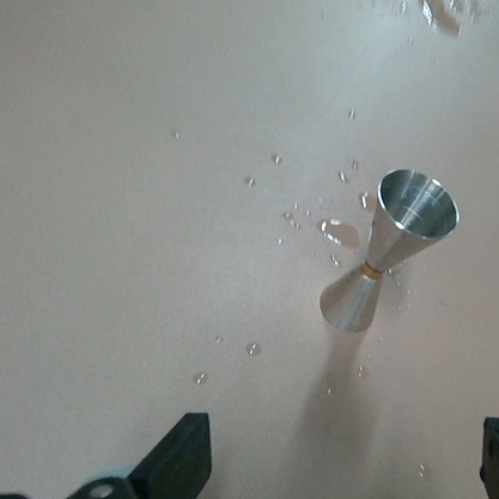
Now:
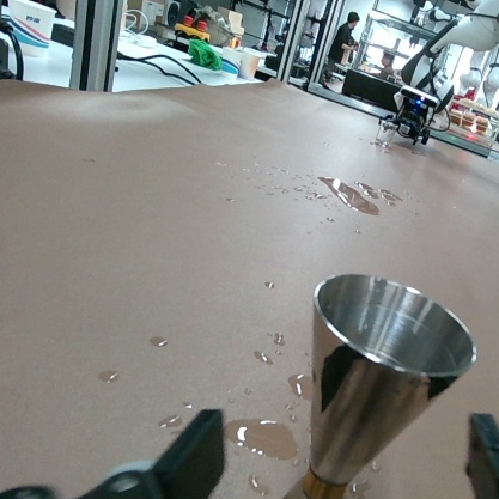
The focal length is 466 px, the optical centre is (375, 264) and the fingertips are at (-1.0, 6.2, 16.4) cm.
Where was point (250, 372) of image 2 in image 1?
[334, 188]
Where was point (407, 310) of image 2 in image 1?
[430, 192]
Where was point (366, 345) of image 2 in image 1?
[405, 205]
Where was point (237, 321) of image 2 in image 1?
[326, 146]
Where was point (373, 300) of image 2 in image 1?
[412, 183]
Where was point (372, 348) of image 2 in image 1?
[408, 207]
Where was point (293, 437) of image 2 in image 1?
[358, 235]
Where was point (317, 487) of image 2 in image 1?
[368, 270]
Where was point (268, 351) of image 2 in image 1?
[347, 173]
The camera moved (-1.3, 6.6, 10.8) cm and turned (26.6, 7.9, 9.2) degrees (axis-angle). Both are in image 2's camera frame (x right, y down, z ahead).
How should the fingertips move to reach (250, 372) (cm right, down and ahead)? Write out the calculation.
In image 1: (334, 188)
Lens distortion: small
With the camera's turn undone = (334, 188) rotated by (-26.6, -7.9, -9.2) degrees = (270, 424)
Disparity in y = 424 - 372 = 52 px
Pixels from centre = 424 - 264 = 160 px
Depth = (focal length · move down - pixels from centre · move ahead) / disparity = (466 · 6.6 - 160 · 10.8) / 52 = (3075.6 - 1728) / 52 = 1347.6 / 52 = 25.9 cm
Right of the camera = (x - centre x) · depth / focal length = (250 - 375) · 25.9 / 466 = -6.9 cm
Down from the camera = (y - centre y) · depth / focal length = (372 - 264) · 25.9 / 466 = 6.0 cm
Offset = (right, down, depth) - fingertips = (-6.9, 6.0, 25.9) - (-1.0, 6.2, 16.4) = (-5.9, -0.2, 9.5) cm
Between the fingers? no
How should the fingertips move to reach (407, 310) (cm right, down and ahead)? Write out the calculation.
In image 1: (430, 192)
Lens distortion: small
With the camera's turn undone = (430, 192) rotated by (-26.6, -7.9, -9.2) degrees = (371, 410)
Disparity in y = 410 - 310 = 100 px
Pixels from centre = 410 - 264 = 146 px
Depth = (focal length · move down - pixels from centre · move ahead) / disparity = (466 · 6.6 - 146 · 10.8) / 100 = (3075.6 - 1576.8) / 100 = 1498.8 / 100 = 15.0 cm
Right of the camera = (x - centre x) · depth / focal length = (407 - 375) · 15.0 / 466 = 1.0 cm
Down from the camera = (y - centre y) · depth / focal length = (310 - 264) · 15.0 / 466 = 1.5 cm
Offset = (right, down, depth) - fingertips = (1.0, 1.5, 15.0) - (-1.0, 6.2, 16.4) = (2.0, -4.7, -1.4) cm
Between the fingers? no
